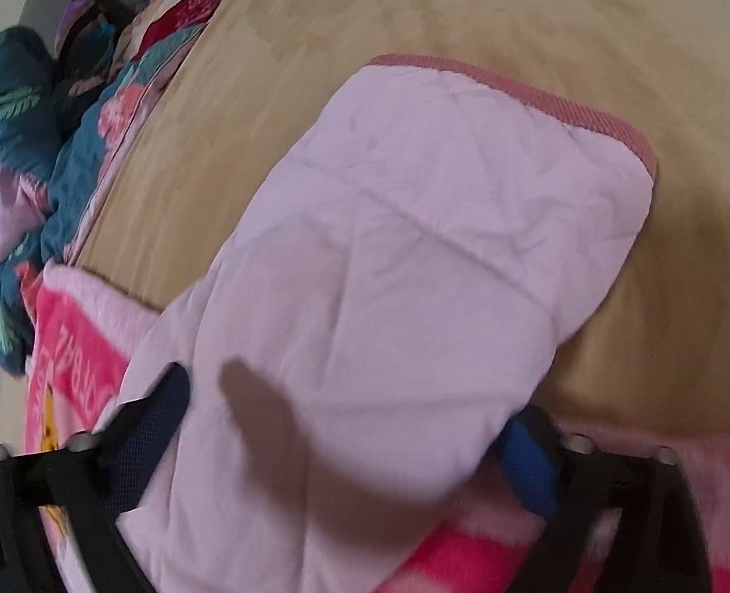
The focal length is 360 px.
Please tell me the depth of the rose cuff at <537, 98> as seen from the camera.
9.7 cm
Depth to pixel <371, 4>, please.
20.3 cm
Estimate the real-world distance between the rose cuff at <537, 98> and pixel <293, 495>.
15.0 cm
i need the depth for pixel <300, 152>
15.0 cm
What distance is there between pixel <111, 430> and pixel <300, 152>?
13.4 cm
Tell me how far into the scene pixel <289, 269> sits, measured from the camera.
12.2 cm
